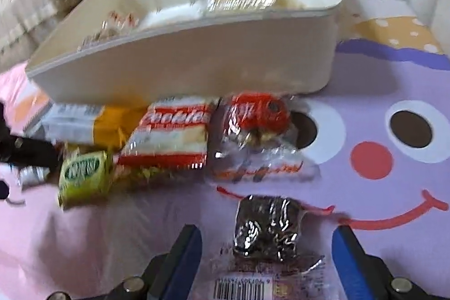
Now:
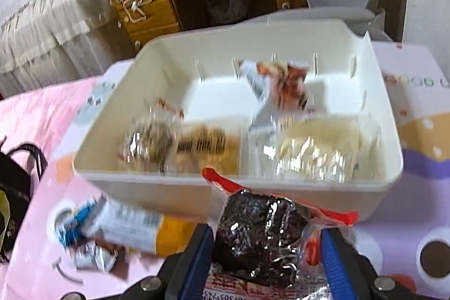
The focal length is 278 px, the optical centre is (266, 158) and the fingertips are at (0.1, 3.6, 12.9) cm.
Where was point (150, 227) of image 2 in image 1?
[90, 115]
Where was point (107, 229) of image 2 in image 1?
[48, 124]
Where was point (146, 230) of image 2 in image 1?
[85, 118]
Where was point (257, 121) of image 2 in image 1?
[204, 14]
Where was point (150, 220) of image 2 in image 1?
[91, 111]
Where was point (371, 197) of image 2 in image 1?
[314, 36]
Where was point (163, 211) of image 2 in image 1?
[105, 103]
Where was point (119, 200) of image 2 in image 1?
[64, 102]
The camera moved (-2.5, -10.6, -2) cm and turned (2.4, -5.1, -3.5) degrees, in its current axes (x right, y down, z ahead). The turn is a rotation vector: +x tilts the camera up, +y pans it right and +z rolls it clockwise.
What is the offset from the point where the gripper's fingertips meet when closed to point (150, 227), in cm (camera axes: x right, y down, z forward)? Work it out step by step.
Same point in image 1: (90, 115)
Lens distortion: too large to triangulate
Estimated depth ≈ 24.9 cm
Right of the camera ≈ -11.3 cm
Down from the camera ≈ 6.7 cm
From the fingertips = (right, down, depth) − fingertips = (-11.3, 6.7, 24.9) − (0.1, 3.6, 12.9) = (-11.4, 3.1, 12.0) cm
Is that point where the fingertips would close? no
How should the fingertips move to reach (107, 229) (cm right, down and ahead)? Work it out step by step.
Same point in image 1: (48, 124)
Lens distortion: too large to triangulate
Estimated depth ≈ 23.8 cm
Right of the camera ≈ -15.8 cm
Down from the camera ≈ 7.1 cm
From the fingertips = (right, down, depth) − fingertips = (-15.8, 7.1, 23.8) − (0.1, 3.6, 12.9) = (-15.9, 3.5, 10.9) cm
Is that point where the fingertips would close? no
